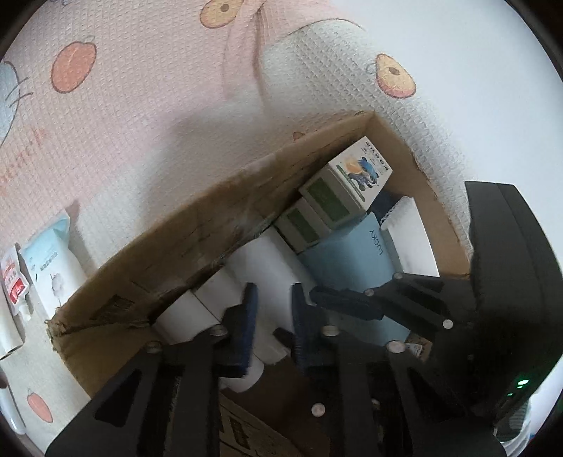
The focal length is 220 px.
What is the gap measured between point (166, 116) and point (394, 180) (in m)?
0.31

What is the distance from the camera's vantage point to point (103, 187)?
0.21 metres

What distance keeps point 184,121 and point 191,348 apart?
311mm

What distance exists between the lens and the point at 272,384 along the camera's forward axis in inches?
9.19

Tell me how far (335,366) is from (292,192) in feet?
0.47

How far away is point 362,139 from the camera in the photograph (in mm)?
188

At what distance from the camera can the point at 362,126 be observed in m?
0.18

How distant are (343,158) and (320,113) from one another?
10.7 centimetres

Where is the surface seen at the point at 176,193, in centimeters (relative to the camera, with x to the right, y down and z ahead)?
(-13.2, -5.3, 25.6)

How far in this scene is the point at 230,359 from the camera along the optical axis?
6.5 centimetres

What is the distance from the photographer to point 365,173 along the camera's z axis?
171 mm

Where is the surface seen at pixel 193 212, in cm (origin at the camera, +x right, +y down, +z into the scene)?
(-3.5, -0.9, 8.5)

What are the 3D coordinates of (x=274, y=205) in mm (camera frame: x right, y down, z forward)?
(-3, -23, 174)

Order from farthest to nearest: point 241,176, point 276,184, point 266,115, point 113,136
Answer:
point 266,115, point 113,136, point 276,184, point 241,176

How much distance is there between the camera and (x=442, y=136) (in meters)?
0.16

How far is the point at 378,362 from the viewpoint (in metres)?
0.06

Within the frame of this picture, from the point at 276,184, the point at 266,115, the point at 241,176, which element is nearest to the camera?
the point at 241,176

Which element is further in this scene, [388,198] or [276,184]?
[388,198]

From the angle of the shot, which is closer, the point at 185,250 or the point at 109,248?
the point at 185,250

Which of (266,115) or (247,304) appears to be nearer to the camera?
(247,304)

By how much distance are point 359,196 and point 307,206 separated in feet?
0.17

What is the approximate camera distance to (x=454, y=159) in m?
0.17

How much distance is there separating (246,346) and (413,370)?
63 millimetres
